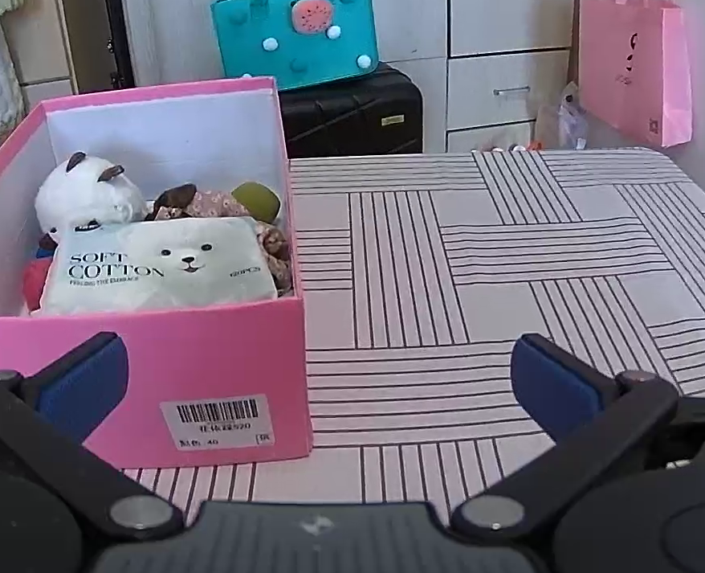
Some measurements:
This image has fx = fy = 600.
[request] What distance is the surface at (32, 30) from the camera at?
[A] 111 centimetres [B] 52 centimetres [C] 161 centimetres [D] 76 centimetres
[reply] A
[request] How far is it from the surface at (647, 249) over to the surface at (590, 1)?
[A] 144 centimetres [B] 53 centimetres [C] 88 centimetres
[reply] C
[request] distance camera the surface at (497, 305)
[A] 40 centimetres [B] 21 centimetres
[reply] A
[request] Give the depth of the surface at (376, 399) relative to the camera.
[A] 17 centimetres [B] 66 centimetres [C] 128 centimetres [D] 34 centimetres
[reply] D
